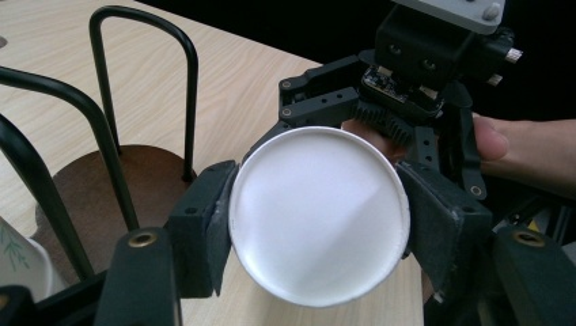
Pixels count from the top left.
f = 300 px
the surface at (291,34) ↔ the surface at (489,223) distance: 69.6cm
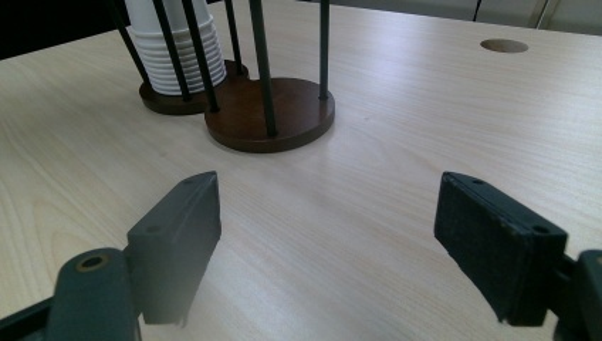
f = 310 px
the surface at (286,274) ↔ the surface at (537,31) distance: 44.6cm
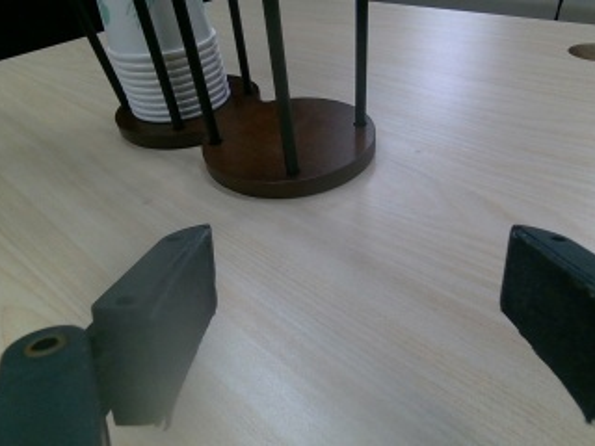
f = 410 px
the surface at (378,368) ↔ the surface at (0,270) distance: 18.2cm
